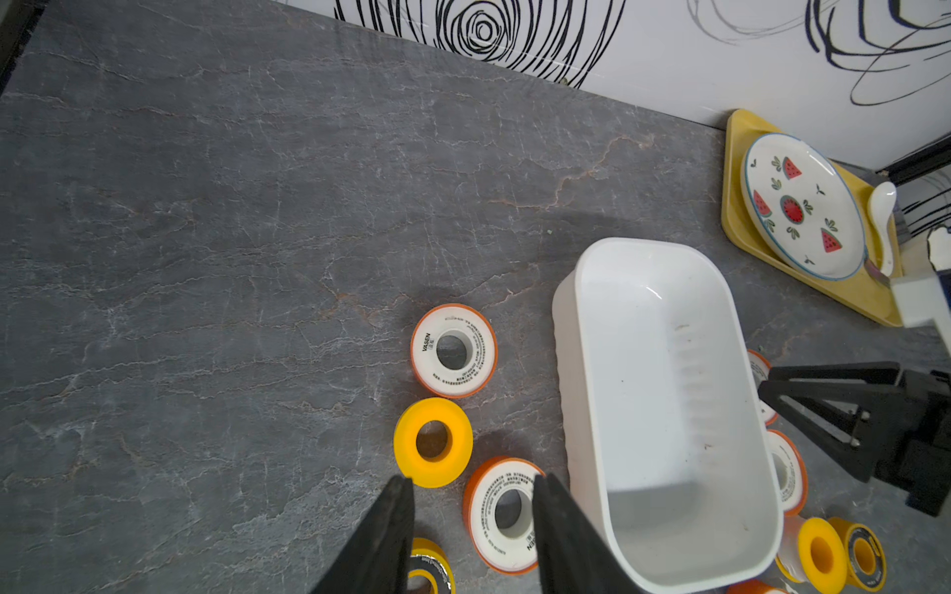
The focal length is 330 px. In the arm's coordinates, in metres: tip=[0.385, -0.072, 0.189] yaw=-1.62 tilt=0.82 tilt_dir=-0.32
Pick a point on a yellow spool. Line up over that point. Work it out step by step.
Yellow spool: at (432, 442)
Spot straight below the gripper: (413, 445)
Error right in the picture: about 0.018 m
Error up in the picture: about 0.001 m
Picture right, in the arm's axes = (cos(yaw), sin(yaw)) = (cos(-1.62), sin(-1.62)) = (-0.049, -0.999)
Picture up, in the arm's axes = (-sin(yaw), cos(yaw)) = (0.999, -0.049)
Move = error right * picture right + error up * picture up = 0.018 * (-0.049, -0.999) + 0.001 * (0.999, -0.049) = (0.000, -0.018) m
Target = tip + move = (0.385, -0.072) + (0.000, -0.018) = (0.385, -0.090) m
Distance to move = sqrt(0.000^2 + (-0.018)^2) = 0.018 m
Already lined up (within 0.02 m)? 0.018 < 0.02, so yes
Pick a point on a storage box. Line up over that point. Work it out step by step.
Storage box: at (668, 386)
Spot straight below the gripper: (413, 445)
Error right in the picture: about 0.252 m
Error up in the picture: about 0.043 m
Picture right, in the arm's axes = (cos(yaw), sin(yaw)) = (cos(-1.62), sin(-1.62)) = (-0.049, -0.999)
Picture up, in the arm's axes = (-sin(yaw), cos(yaw)) = (0.999, -0.049)
Move = error right * picture right + error up * picture up = 0.252 * (-0.049, -0.999) + 0.043 * (0.999, -0.049) = (0.031, -0.254) m
Target = tip + move = (0.385, -0.072) + (0.031, -0.254) = (0.416, -0.326) m
Distance to move = sqrt(0.031^2 + (-0.254)^2) = 0.256 m
Already lined up (within 0.02 m)? 0.256 >= 0.02, so no
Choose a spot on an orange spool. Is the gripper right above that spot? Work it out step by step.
Orange spool: at (505, 515)
Spot straight below the gripper: (413, 445)
Error right in the picture: about 0.079 m
Error up in the picture: about -0.052 m
Picture right, in the arm's axes = (cos(yaw), sin(yaw)) = (cos(-1.62), sin(-1.62)) = (-0.049, -0.999)
Picture up, in the arm's axes = (-sin(yaw), cos(yaw)) = (0.999, -0.049)
Move = error right * picture right + error up * picture up = 0.079 * (-0.049, -0.999) + (-0.052) * (0.999, -0.049) = (-0.056, -0.076) m
Target = tip + move = (0.385, -0.072) + (-0.056, -0.076) = (0.329, -0.148) m
Distance to move = sqrt((-0.056)^2 + (-0.076)^2) = 0.094 m
Lined up (within 0.02 m)? 0.094 >= 0.02, so no
